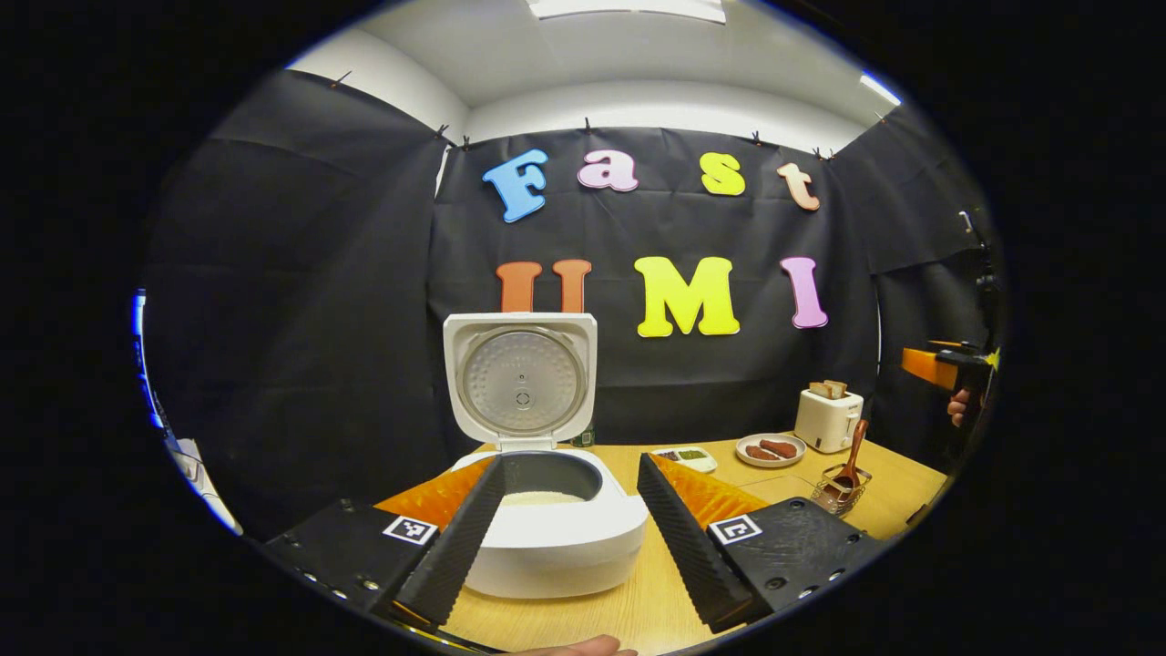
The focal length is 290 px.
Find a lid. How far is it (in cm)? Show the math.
Location: (520, 353)
Opposite edges: (448, 381), (594, 381)
Span in pixels = 594 - 448 = 146 px
Real span ≈ 21.8 cm
Depth = focal length × real span / span in pixels = 290 × 21.8 / 146 = 43.3 cm
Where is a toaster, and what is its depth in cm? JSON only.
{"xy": [815, 411], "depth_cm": 52.2}
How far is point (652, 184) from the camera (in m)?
0.862
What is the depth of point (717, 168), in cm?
82.8
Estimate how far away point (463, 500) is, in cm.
9.0
